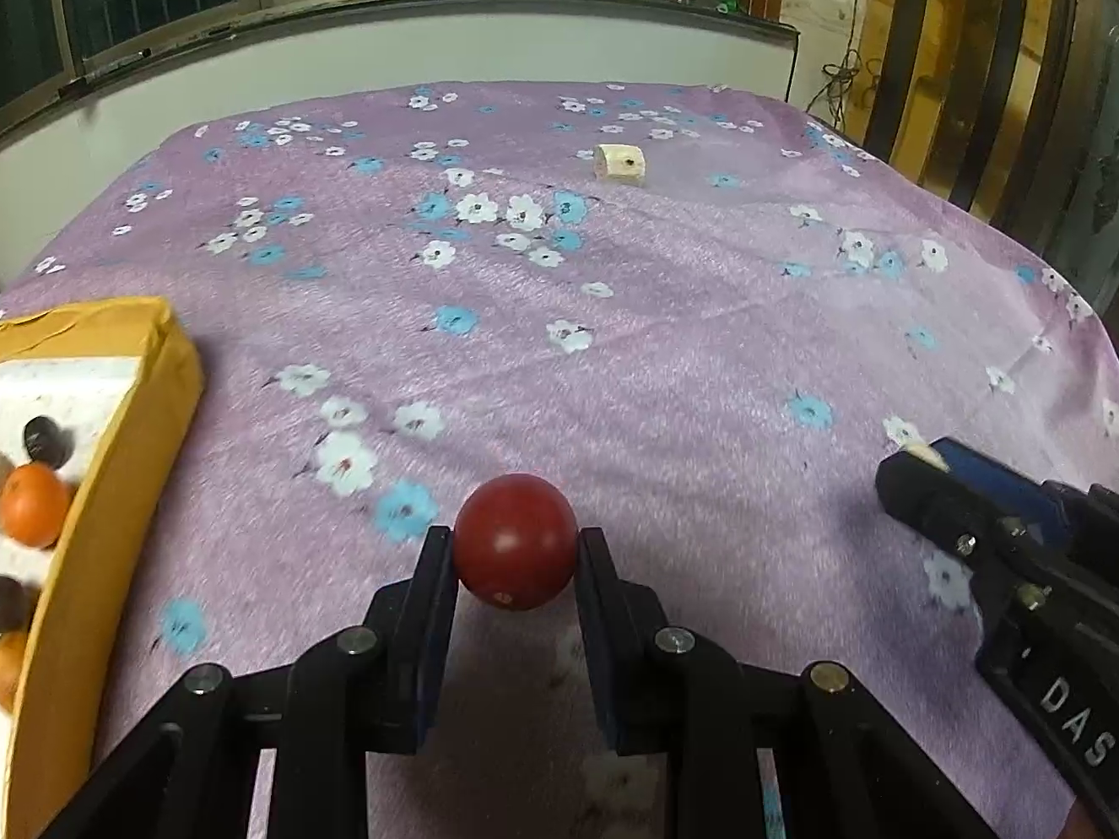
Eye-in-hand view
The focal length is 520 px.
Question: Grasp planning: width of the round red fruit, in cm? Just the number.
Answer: 2.5

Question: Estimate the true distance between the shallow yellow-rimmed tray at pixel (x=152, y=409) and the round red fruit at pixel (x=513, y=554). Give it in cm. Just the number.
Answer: 14.3

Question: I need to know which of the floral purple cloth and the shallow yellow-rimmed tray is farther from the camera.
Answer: floral purple cloth

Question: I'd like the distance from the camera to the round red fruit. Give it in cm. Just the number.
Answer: 9.6

